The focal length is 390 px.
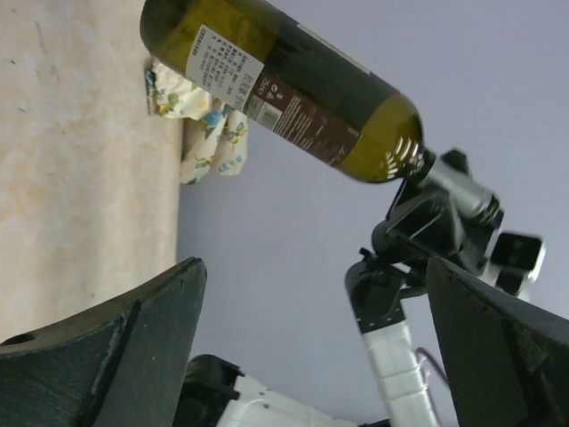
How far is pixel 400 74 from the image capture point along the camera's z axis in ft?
2.411

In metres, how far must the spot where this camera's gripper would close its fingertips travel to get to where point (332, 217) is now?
0.638

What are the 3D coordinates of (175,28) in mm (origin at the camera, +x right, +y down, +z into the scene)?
(-70, -120, 252)

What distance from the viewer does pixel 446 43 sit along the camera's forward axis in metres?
0.721

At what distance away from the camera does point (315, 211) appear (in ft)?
2.561

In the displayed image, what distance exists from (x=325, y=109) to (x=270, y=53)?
0.168 ft

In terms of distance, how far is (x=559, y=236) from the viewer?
75.4cm

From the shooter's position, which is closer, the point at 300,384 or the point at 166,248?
the point at 166,248

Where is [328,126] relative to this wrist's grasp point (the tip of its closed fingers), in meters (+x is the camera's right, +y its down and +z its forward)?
(0.019, -0.080, 0.118)

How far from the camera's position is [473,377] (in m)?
0.099

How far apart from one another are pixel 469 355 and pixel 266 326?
0.750 meters

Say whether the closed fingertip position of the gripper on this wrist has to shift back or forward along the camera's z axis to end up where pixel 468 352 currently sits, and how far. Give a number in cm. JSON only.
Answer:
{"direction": "back", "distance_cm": 4.6}

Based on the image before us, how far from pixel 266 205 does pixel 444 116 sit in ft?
1.303

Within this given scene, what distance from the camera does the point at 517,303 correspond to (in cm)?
9.2

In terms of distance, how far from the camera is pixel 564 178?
28.98 inches

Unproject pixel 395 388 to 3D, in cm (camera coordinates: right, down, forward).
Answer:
(13.1, 20.7, 44.3)

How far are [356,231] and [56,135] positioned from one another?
1.858ft

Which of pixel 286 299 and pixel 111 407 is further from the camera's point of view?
pixel 286 299

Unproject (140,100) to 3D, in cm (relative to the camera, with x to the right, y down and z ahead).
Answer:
(-18.5, -14.6, 50.8)

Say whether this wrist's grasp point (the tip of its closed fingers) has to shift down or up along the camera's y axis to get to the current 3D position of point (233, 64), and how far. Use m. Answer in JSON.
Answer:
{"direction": "up", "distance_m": 0.118}

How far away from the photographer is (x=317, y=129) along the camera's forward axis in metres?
0.269

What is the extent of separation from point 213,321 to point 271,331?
0.406ft

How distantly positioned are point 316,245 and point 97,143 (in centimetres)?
47.7

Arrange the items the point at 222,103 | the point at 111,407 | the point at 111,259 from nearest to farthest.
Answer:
the point at 111,407 < the point at 111,259 < the point at 222,103

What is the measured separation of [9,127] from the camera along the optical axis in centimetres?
29.5

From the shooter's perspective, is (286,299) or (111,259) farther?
(286,299)

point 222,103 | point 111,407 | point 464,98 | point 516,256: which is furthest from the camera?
point 464,98
